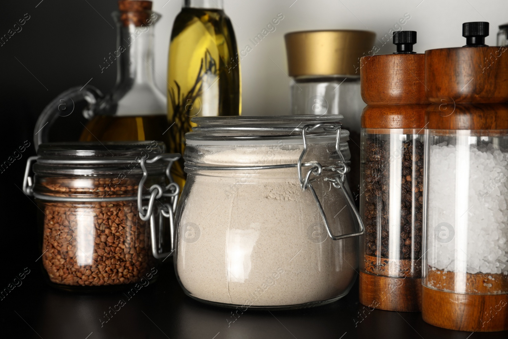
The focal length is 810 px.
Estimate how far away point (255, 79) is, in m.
0.673
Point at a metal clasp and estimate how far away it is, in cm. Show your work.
Location: (334, 180)
Edges: (314, 124), (343, 238)
Size in the image = √((343 - 314)² + (238 - 124)²) = 118 px
Actual size ≈ 7.1 cm
Depth = focal length × actual size / size in the image = 810 × 7.1 / 118 = 48.7 cm
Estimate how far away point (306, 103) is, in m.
0.606
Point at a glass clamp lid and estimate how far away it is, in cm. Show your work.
Location: (287, 133)
Edges: (194, 118), (347, 170)
Size in the image = √((347 - 194)² + (170 - 118)²) = 162 px
Actual size ≈ 9.7 cm
Depth = focal length × actual size / size in the image = 810 × 9.7 / 162 = 48.5 cm
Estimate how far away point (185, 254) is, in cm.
49.9
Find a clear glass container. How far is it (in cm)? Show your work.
Location: (265, 213)
Edges: (261, 117), (270, 308)
Size in the image = √((270 - 261)² + (308 - 117)²) = 191 px
Actual size ≈ 11.4 cm
Depth = focal length × actual size / size in the image = 810 × 11.4 / 191 = 48.3 cm
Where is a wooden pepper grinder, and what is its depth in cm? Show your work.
Location: (392, 177)
Edges: (390, 309), (394, 33)
Size in the image = √((394 - 390)² + (309 - 33)²) = 276 px
Actual size ≈ 16.5 cm
Depth = focal length × actual size / size in the image = 810 × 16.5 / 276 = 48.4 cm
